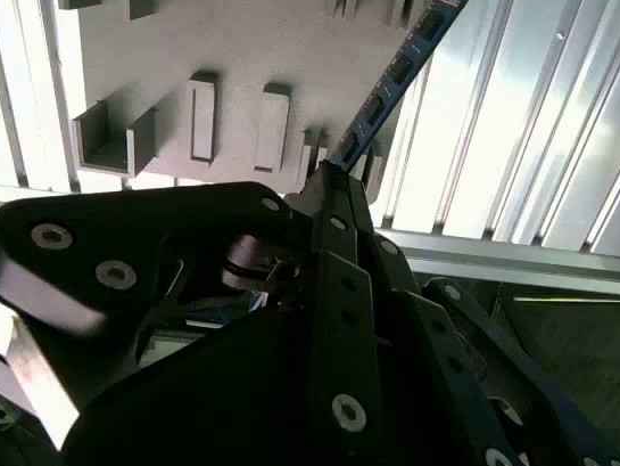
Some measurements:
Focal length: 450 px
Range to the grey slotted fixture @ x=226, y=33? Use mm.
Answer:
173 millimeters
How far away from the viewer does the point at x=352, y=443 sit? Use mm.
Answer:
63 millimeters
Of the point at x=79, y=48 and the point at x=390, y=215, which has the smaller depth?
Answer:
the point at x=79, y=48
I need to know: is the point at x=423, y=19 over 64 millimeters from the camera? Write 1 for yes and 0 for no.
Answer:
1
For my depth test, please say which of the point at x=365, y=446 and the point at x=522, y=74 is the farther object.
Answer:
the point at x=522, y=74
